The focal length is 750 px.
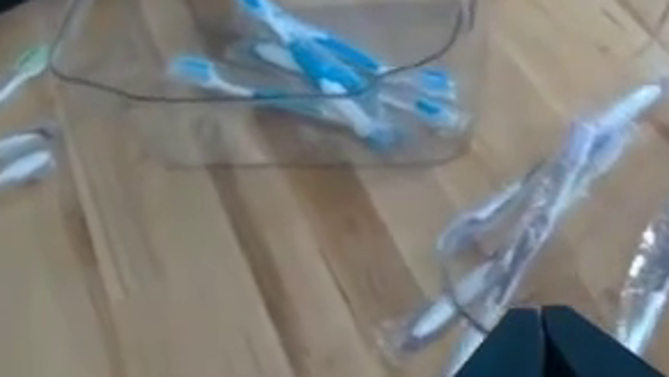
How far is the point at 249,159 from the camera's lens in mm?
528

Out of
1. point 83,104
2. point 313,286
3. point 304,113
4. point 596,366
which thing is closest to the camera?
point 596,366

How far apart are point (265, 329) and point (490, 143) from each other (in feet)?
0.595

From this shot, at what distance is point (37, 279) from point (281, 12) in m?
0.248

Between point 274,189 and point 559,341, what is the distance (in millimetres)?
428

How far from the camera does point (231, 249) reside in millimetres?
494

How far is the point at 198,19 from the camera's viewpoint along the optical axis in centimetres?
62.1

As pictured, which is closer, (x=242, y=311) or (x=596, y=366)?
(x=596, y=366)

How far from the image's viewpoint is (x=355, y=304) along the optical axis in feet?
1.460

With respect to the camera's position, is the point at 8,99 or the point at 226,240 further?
the point at 8,99

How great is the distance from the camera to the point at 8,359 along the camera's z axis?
50.1cm

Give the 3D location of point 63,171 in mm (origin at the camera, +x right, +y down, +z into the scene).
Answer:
(-188, -12, 574)

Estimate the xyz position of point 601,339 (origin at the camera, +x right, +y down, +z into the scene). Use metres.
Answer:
(0.032, 0.018, 0.086)

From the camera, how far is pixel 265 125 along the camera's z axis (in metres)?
0.540

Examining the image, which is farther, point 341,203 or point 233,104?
point 233,104

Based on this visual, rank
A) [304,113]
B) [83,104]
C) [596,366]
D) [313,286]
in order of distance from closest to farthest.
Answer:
[596,366] < [313,286] < [304,113] < [83,104]

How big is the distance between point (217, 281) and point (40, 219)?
0.150 m

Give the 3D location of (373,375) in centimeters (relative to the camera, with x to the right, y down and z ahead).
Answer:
(2.3, 10.5, 41.7)

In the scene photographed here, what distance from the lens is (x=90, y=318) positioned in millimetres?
499

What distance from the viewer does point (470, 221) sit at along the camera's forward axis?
1.469 ft

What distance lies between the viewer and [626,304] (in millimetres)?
389

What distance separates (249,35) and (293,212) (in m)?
0.162

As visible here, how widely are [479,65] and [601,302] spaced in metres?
0.196
